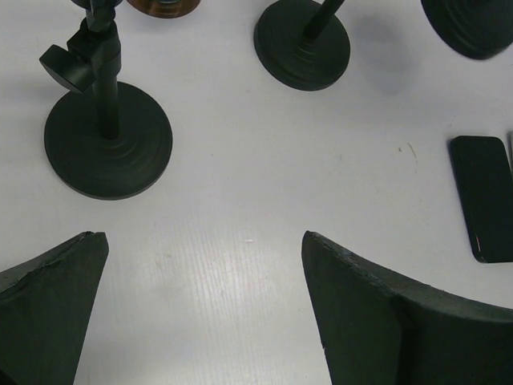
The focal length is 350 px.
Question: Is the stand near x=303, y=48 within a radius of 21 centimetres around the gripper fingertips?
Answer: No.

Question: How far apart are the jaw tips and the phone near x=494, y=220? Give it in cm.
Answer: 40.3 centimetres, roughly.

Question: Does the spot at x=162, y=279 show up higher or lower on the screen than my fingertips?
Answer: In the picture, the spot at x=162, y=279 appears lower than the fingertips.

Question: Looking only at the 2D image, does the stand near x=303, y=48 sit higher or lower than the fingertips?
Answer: The stand near x=303, y=48 is higher in the 2D image.

